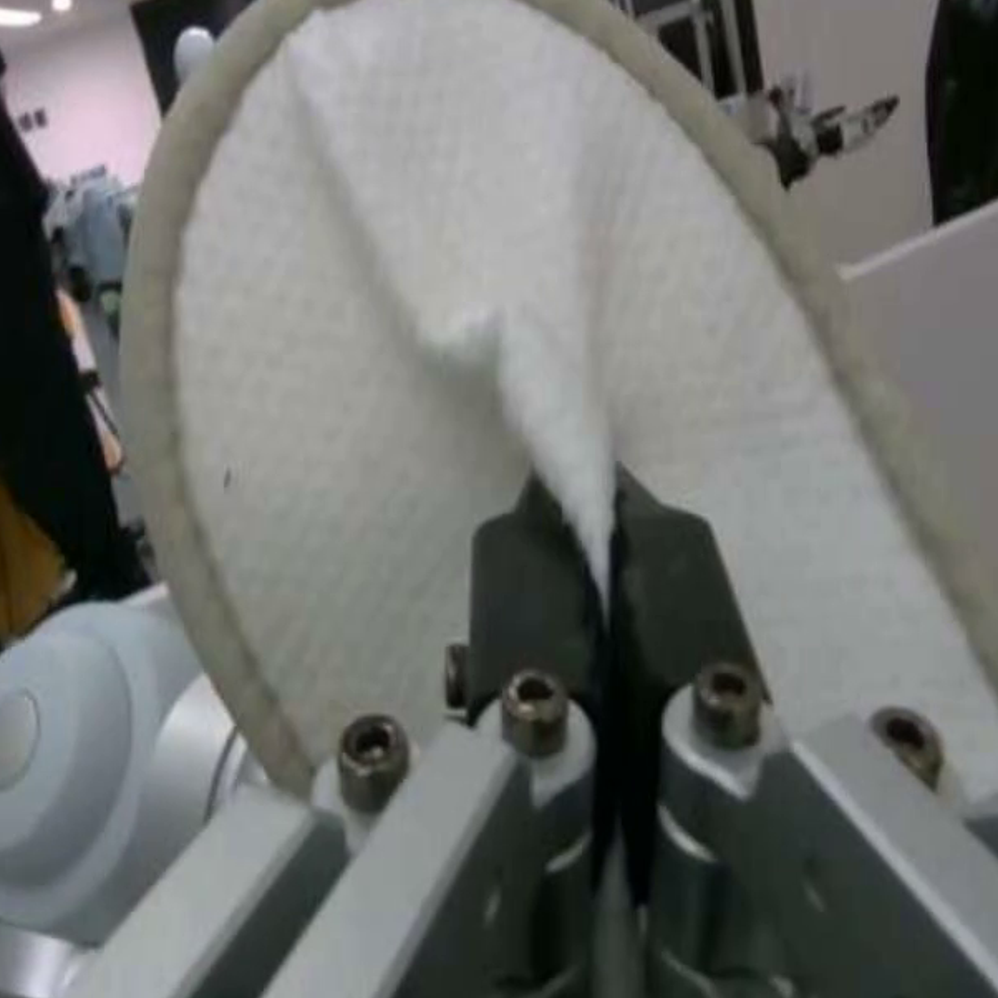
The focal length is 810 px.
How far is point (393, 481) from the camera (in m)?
0.128
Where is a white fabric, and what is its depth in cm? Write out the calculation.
Pixel: (455, 229)
Endpoints: (238, 613), (808, 326)
Size in pixels = sqrt((808 - 238)^2 + (613 - 326)^2) = 638 px
Actual size ≈ 10.6 cm
Distance = focal length * actual size / size in pixels = 810 * 10.6 / 638 = 13.5 cm
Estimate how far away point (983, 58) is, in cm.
126.3
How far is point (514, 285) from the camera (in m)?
0.129
